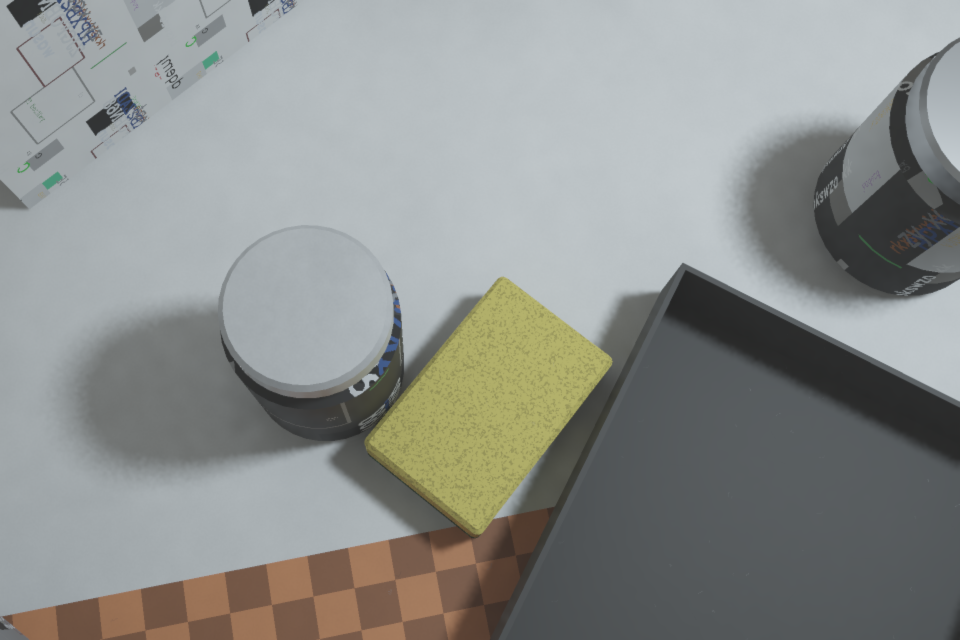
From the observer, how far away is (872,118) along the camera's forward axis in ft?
1.393

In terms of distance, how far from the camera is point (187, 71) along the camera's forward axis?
46.9cm

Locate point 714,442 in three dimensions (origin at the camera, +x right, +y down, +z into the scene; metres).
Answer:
(0.100, 0.052, 0.448)

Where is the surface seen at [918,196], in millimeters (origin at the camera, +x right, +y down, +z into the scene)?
(165, -47, 394)

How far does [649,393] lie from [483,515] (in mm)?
94

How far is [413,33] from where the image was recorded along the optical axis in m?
0.495

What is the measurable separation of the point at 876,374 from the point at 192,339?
28.8 centimetres

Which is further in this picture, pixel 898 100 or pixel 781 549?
pixel 781 549

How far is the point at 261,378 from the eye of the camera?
1.144ft

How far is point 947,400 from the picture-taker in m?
0.420

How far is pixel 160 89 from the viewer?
46.5 cm

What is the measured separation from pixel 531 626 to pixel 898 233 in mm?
216

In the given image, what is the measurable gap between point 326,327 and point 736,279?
0.676ft

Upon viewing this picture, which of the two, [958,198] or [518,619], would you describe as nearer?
[958,198]

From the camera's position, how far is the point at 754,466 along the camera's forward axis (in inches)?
17.56

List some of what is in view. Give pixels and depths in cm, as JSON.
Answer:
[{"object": "jar", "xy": [314, 331], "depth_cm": 35.3}]

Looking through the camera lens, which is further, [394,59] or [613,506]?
[394,59]

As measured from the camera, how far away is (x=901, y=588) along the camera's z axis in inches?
17.15
